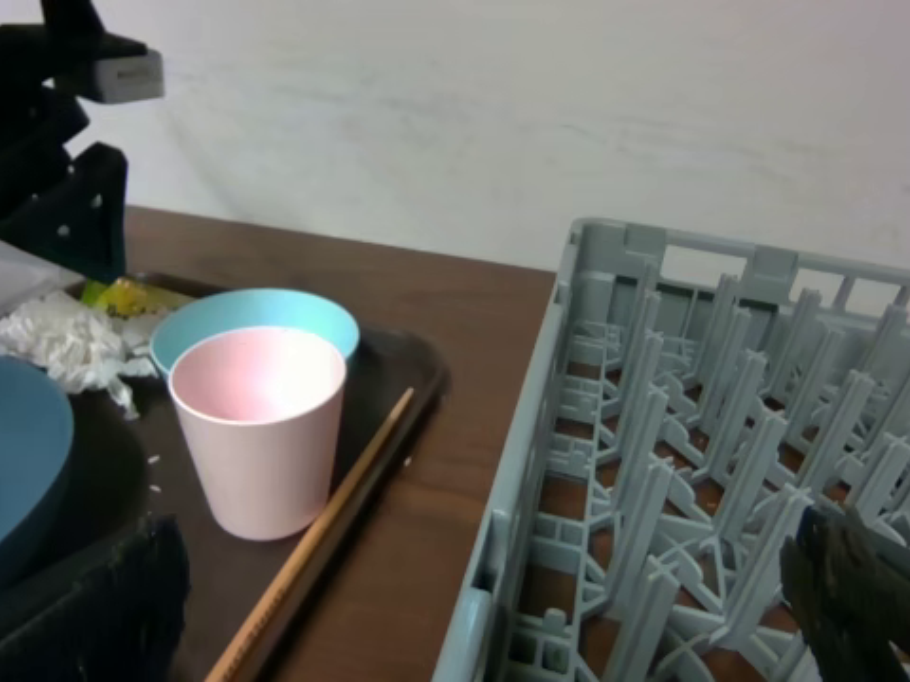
the cup at [260, 376] estimated length: 9.9 centimeters.
the cup at [260, 376] camera distance: 30.4 centimeters.
width of the cup at [260, 376]: 6.2 centimeters.
